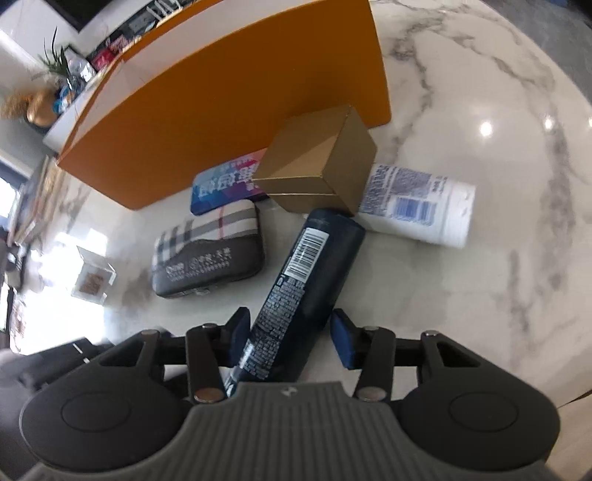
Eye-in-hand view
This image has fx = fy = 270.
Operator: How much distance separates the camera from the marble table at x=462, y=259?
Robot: About 14.9 cm.
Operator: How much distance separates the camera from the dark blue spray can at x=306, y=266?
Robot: About 13.4 cm.
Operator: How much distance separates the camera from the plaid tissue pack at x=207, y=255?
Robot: About 19.4 cm.
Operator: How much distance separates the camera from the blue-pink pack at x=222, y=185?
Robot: About 22.1 cm.
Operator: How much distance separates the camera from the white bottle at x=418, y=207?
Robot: About 14.5 cm.
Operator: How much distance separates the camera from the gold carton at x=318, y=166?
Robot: About 14.1 cm.
